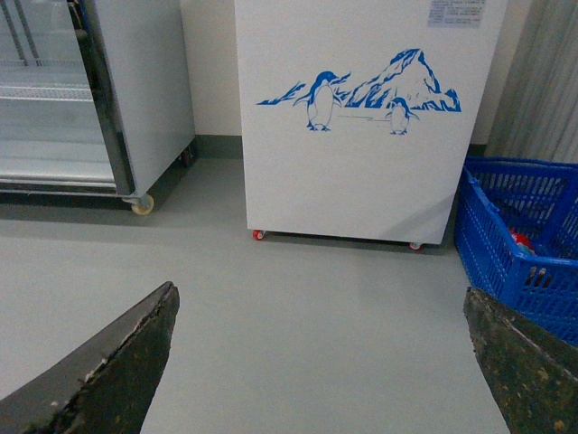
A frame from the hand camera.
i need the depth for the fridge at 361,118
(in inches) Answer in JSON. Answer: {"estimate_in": 29.5}
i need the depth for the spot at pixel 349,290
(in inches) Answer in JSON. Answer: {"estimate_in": 32.8}
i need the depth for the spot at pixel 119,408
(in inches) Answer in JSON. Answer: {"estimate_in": 2.9}
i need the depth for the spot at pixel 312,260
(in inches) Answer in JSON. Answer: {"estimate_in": 35.7}
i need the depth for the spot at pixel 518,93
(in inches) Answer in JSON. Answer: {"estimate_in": 46.4}
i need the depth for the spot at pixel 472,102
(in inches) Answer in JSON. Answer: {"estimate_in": 27.8}
